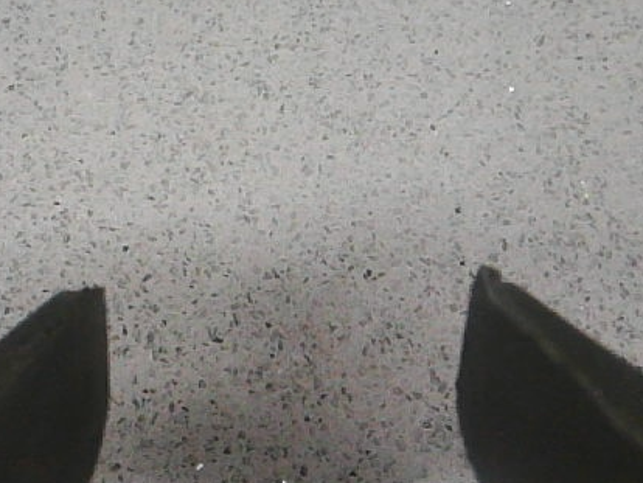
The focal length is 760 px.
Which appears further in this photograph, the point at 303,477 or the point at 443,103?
the point at 443,103

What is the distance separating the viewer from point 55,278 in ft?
0.869

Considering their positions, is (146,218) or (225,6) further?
(225,6)

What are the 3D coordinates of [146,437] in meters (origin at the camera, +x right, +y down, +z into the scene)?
(-0.057, 0.063, 0.254)

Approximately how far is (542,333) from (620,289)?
7.64 inches

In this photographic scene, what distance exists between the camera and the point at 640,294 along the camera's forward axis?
0.276 metres

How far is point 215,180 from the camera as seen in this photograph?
10.93 inches

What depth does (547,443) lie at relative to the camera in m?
0.093

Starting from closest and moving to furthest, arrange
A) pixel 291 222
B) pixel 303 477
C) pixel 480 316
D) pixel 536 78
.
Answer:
1. pixel 480 316
2. pixel 303 477
3. pixel 291 222
4. pixel 536 78

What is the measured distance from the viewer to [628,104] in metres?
0.294

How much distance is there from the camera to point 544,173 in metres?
0.285

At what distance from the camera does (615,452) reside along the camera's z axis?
80mm

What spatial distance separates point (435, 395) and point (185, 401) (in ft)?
0.271

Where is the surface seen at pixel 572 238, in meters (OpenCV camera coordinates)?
(0.089, -0.002, 0.279)

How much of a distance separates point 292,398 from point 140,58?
140mm

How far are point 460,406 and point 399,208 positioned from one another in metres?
0.163

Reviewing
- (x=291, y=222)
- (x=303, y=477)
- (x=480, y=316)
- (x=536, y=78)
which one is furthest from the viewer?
(x=536, y=78)

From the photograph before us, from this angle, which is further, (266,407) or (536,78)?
(536,78)

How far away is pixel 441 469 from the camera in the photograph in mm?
257

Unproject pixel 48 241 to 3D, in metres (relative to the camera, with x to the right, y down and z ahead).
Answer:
(-0.097, 0.000, 0.268)

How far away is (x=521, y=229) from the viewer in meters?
0.279

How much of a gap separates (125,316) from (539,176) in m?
0.157

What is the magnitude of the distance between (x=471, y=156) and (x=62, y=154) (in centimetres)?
15.2
